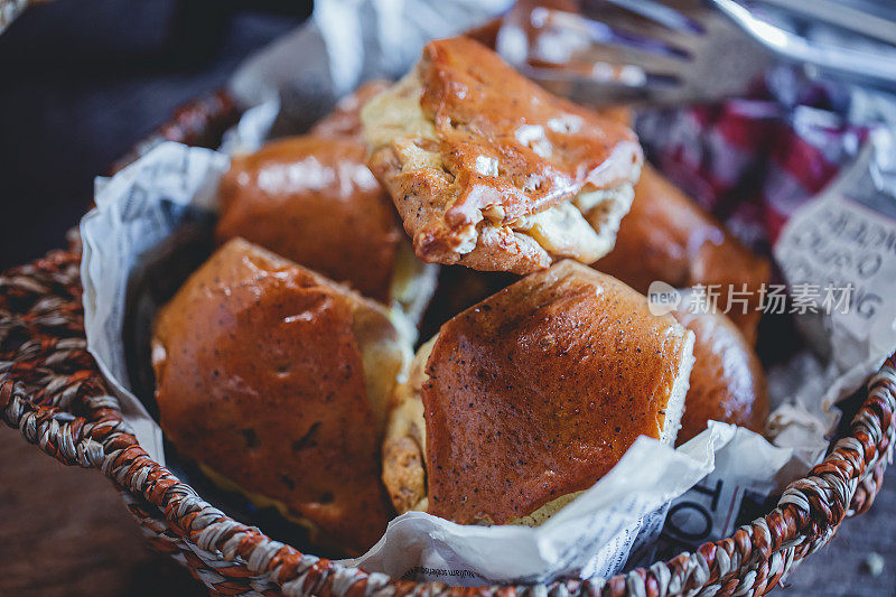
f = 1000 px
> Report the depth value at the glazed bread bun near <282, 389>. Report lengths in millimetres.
258 millimetres
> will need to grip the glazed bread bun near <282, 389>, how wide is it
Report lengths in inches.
3.3 inches
